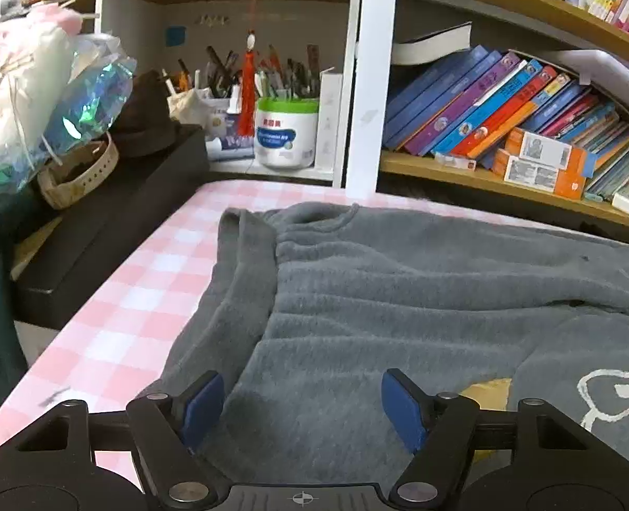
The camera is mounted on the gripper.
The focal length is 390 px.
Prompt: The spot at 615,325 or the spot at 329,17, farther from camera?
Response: the spot at 329,17

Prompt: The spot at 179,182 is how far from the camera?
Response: about 42.6 cm

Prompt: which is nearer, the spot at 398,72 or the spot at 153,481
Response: the spot at 153,481

